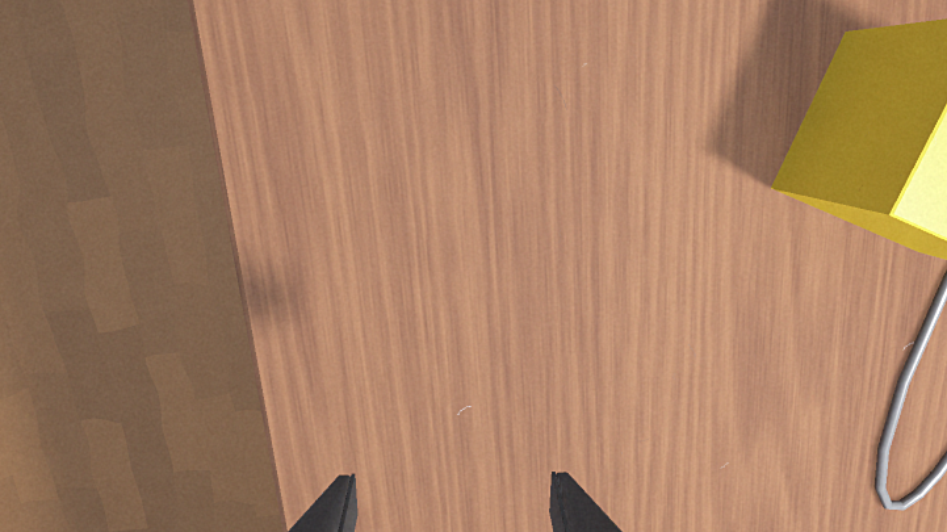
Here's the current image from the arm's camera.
the block at <926, 141> in-plane end effector correction	right 4.9 inches; up 2.5 inches
point <531, 183> in-plane end effector correction	right 1.0 inches; up 1.8 inches
fingertips to point <711, 430>	5.9 inches
